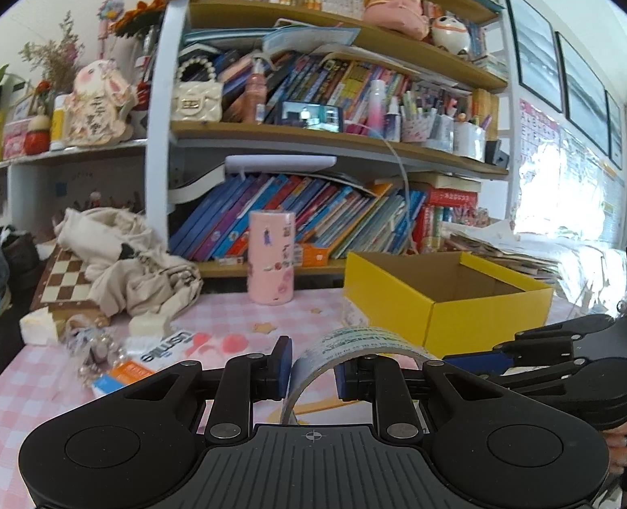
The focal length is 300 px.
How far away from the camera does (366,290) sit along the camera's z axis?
0.39 m

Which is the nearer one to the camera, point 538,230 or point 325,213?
point 325,213

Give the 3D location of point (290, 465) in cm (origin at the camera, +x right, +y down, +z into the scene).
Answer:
(-0.4, 4.1, 4.8)

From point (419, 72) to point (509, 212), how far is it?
0.49 meters

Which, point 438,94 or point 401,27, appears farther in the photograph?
point 438,94

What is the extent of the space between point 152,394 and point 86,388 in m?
0.29

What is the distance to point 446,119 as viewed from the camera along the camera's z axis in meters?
0.65

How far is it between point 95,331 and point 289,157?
0.44 metres

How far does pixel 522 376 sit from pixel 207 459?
6.26 inches

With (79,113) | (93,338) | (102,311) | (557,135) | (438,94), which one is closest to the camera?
(93,338)

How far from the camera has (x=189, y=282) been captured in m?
0.51

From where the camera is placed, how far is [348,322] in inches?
17.73

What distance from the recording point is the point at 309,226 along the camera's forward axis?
27.50 inches

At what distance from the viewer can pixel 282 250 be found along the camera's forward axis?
1.704 ft

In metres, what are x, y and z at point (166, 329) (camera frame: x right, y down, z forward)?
(-0.191, 0.095, 0.351)

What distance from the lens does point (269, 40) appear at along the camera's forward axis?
494 mm

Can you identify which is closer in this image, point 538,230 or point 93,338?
point 93,338

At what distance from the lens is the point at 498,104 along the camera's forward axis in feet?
2.51

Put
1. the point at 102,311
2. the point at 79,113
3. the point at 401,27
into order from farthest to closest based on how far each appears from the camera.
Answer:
the point at 401,27
the point at 79,113
the point at 102,311

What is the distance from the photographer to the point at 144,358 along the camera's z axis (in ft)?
0.87

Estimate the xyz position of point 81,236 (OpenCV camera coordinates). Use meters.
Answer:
(-0.362, -0.033, 0.369)

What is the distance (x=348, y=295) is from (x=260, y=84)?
44.8cm

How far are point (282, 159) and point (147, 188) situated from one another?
0.852ft
